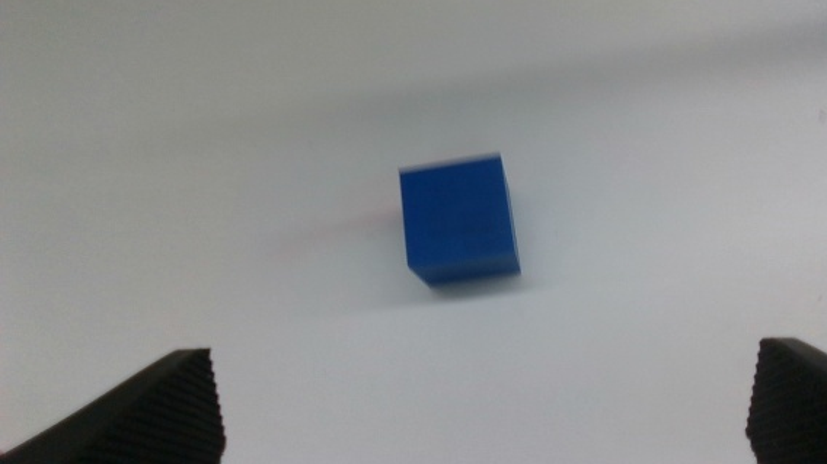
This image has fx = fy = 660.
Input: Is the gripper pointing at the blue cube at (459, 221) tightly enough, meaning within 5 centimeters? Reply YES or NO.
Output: YES
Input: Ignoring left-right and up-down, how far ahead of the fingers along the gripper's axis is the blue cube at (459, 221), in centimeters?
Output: The blue cube at (459, 221): 18.7 centimeters.
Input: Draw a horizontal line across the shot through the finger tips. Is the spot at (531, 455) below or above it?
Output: The spot at (531, 455) appears below the finger tips in the shot.
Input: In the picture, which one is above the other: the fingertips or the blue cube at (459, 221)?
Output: The blue cube at (459, 221) appears above the fingertips in the picture.
